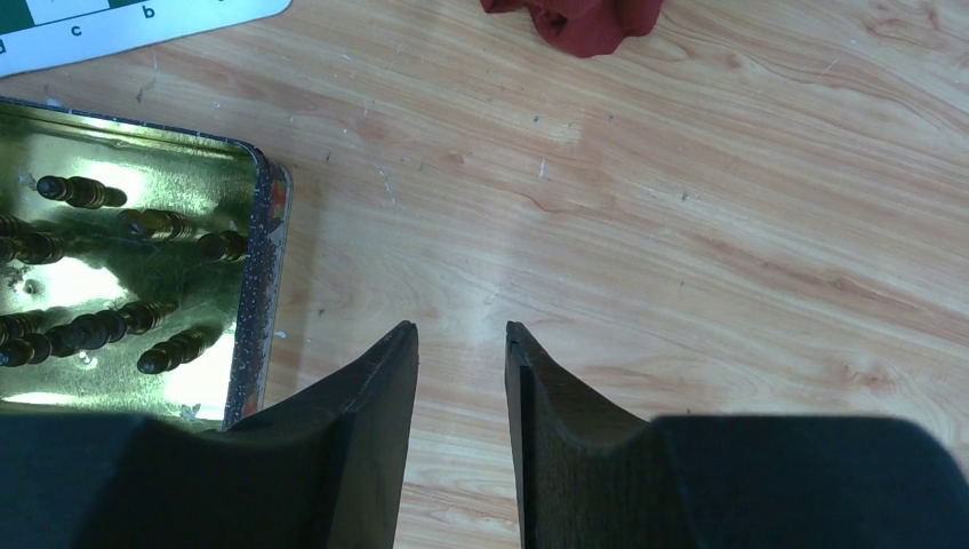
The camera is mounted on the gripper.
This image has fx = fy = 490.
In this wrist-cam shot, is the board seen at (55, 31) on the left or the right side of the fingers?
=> left
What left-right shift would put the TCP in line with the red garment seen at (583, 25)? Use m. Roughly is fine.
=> right by 0.06 metres
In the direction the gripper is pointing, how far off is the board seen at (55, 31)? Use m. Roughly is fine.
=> 0.17 metres
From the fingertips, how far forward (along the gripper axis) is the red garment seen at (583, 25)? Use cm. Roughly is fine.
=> 19 centimetres
